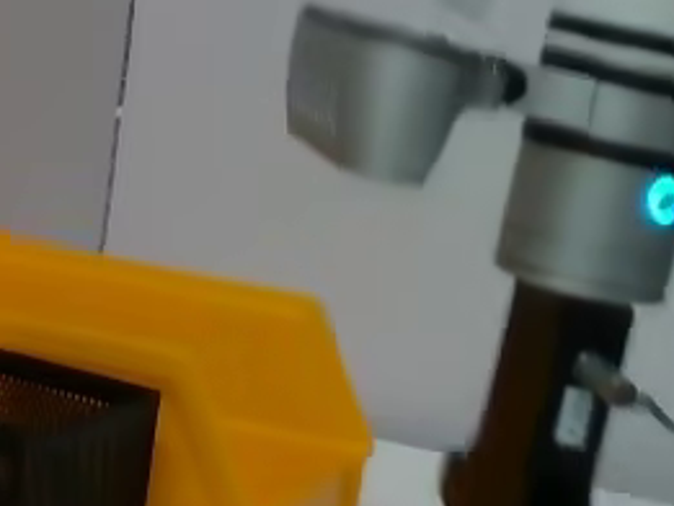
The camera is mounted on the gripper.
Depth to point (x=466, y=27), please.
about 89.7 cm
Which of point (x=83, y=419) or point (x=401, y=282) is the shorter distance from the camera?
point (x=83, y=419)
Compared with point (x=140, y=228), is point (x=628, y=140) closer to the camera? Answer yes or no.
yes
Range to point (x=602, y=202)?
about 47.2 cm
